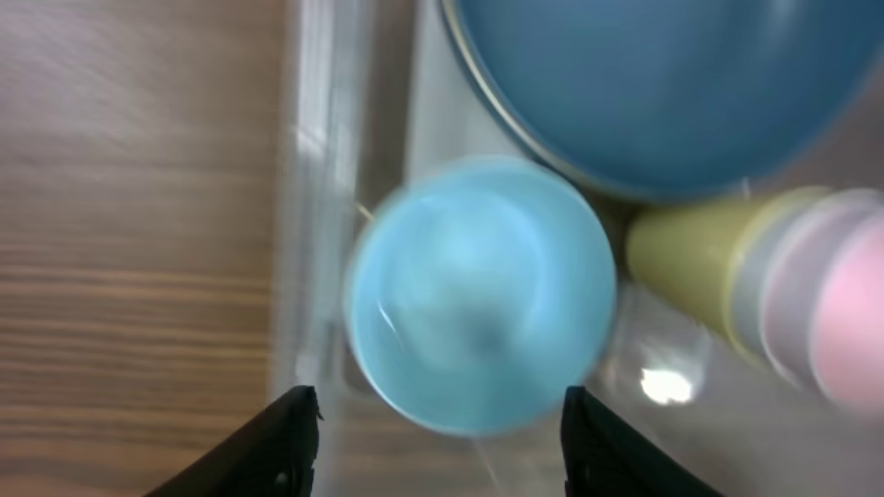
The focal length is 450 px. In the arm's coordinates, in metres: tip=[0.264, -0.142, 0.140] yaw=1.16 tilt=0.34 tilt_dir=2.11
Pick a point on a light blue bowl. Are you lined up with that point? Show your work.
Light blue bowl: pixel (479, 297)
Going straight down, the gripper lands at: (385, 268)
Gap right in the image ≈ 0.051 m
Gap up in the image ≈ -0.018 m
Image right, in the arm's axes = (cos(yaw), sin(yaw)) = (cos(1.16), sin(1.16)) = (0.399, 0.917)
Image up, in the arm's axes = (-sin(yaw), cos(yaw)) = (-0.917, 0.399)
Move = gap right × image right + gap up × image up = 0.051 × (0.399, 0.917) + (-0.018) × (-0.917, 0.399) = (0.037, 0.040) m
Target = tip + move = (0.264, -0.142) + (0.037, 0.040) = (0.301, -0.102) m
Distance to move = √(0.037² + 0.040²) = 0.054 m
Lined up (within 0.02 m)? 0.054 ≥ 0.02, so no
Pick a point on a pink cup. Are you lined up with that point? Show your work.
Pink cup: pixel (848, 323)
Going straight down, the gripper lands at: (385, 268)
Gap right in the image ≈ 0.145 m
Gap up in the image ≈ 0.001 m
Image right, in the arm's axes = (cos(yaw), sin(yaw)) = (cos(1.16), sin(1.16)) = (0.399, 0.917)
Image up, in the arm's axes = (-sin(yaw), cos(yaw)) = (-0.917, 0.399)
Move = gap right × image right + gap up × image up = 0.145 × (0.399, 0.917) + 0.001 × (-0.917, 0.399) = (0.057, 0.133) m
Target = tip + move = (0.264, -0.142) + (0.057, 0.133) = (0.321, -0.009) m
Distance to move = √(0.057² + 0.133²) = 0.145 m
Lined up (within 0.02 m)? 0.145 ≥ 0.02, so no
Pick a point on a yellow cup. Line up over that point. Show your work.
Yellow cup: pixel (688, 240)
Going straight down, the gripper lands at: (385, 268)
Gap right in the image ≈ 0.141 m
Gap up in the image ≈ 0.018 m
Image right, in the arm's axes = (cos(yaw), sin(yaw)) = (cos(1.16), sin(1.16)) = (0.399, 0.917)
Image up, in the arm's axes = (-sin(yaw), cos(yaw)) = (-0.917, 0.399)
Move = gap right × image right + gap up × image up = 0.141 × (0.399, 0.917) + 0.018 × (-0.917, 0.399) = (0.040, 0.136) m
Target = tip + move = (0.264, -0.142) + (0.040, 0.136) = (0.304, -0.006) m
Distance to move = √(0.040² + 0.136²) = 0.142 m
Lined up before moving (within 0.02 m)? 0.142 ≥ 0.02, so no
